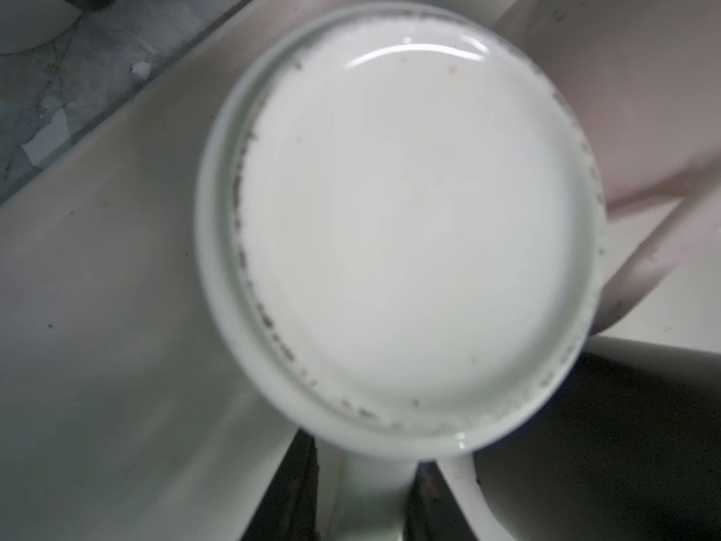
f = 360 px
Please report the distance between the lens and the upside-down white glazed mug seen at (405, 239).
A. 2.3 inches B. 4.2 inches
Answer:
A. 2.3 inches
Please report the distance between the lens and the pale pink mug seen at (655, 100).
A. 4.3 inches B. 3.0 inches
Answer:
B. 3.0 inches
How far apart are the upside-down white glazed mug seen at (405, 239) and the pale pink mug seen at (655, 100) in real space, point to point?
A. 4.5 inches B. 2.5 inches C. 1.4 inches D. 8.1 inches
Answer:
B. 2.5 inches
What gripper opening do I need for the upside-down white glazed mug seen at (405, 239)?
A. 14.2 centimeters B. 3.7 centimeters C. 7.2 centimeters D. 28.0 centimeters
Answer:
C. 7.2 centimeters
